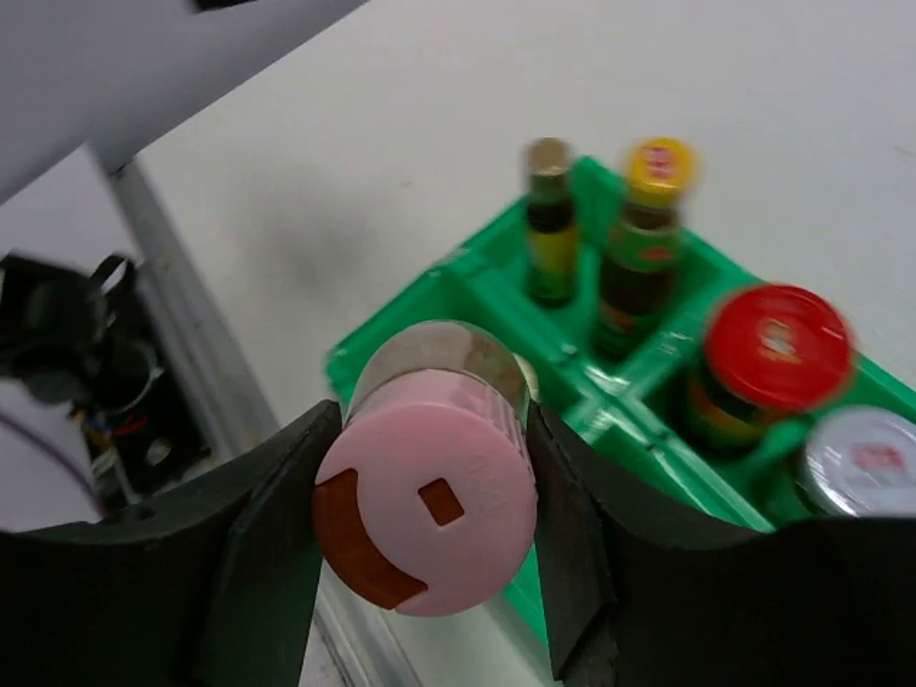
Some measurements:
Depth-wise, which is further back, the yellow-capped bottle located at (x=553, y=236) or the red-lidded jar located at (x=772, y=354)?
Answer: yellow-capped bottle
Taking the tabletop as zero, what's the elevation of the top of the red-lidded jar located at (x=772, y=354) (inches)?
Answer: 5.9
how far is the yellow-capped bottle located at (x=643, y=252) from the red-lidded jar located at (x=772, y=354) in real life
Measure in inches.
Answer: 3.1
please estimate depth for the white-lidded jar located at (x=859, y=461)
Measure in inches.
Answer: 10.8
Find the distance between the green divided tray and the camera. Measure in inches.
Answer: 12.5
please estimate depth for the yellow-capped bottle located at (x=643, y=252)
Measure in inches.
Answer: 11.4
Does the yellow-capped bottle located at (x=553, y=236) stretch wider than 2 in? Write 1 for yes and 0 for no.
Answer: 0
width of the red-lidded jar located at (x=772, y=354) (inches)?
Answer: 2.3
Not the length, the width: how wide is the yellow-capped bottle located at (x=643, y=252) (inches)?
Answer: 1.5
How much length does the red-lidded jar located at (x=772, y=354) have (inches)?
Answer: 3.5
